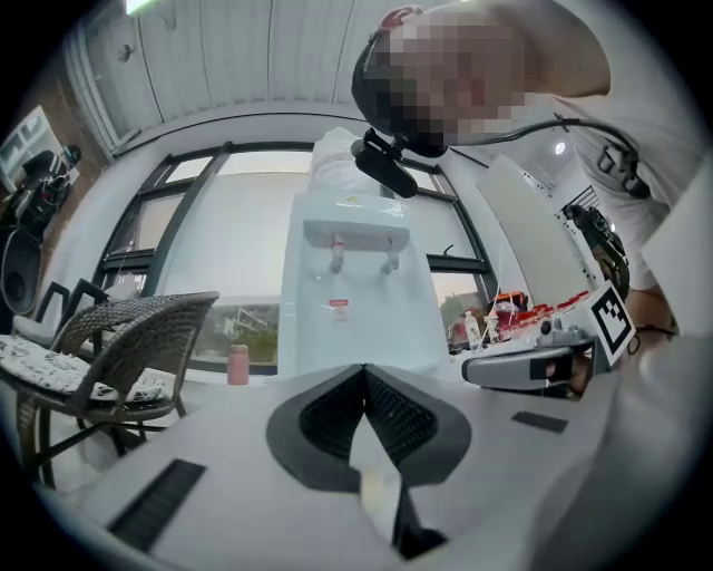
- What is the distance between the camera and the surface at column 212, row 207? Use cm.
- About 103.7 centimeters.
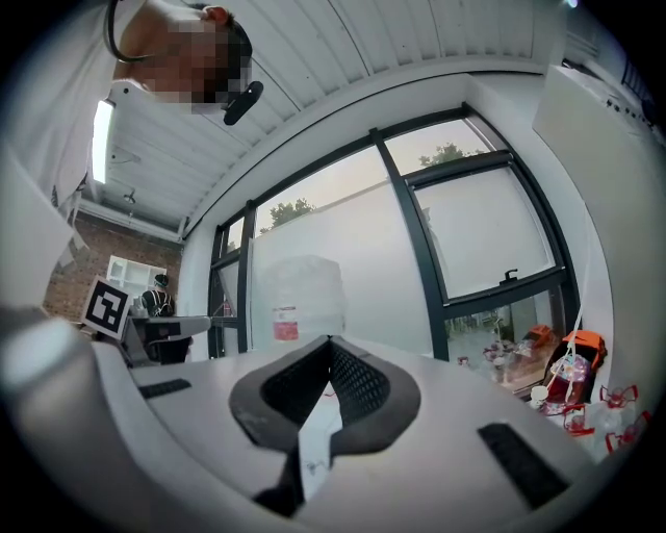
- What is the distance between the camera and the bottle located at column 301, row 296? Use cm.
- About 44.2 centimeters.
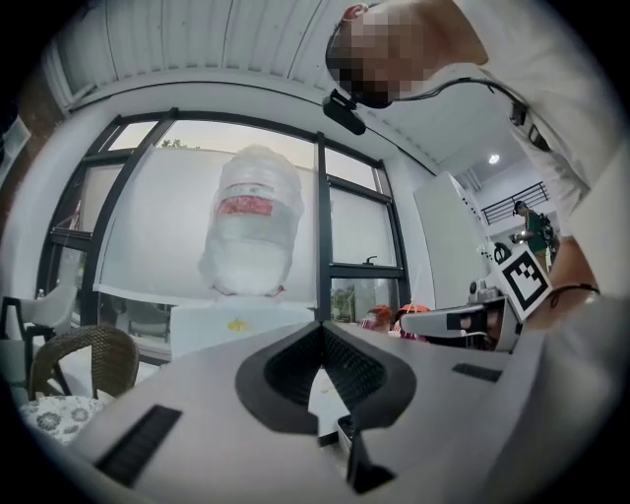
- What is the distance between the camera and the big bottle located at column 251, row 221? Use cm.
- About 34.7 centimeters.
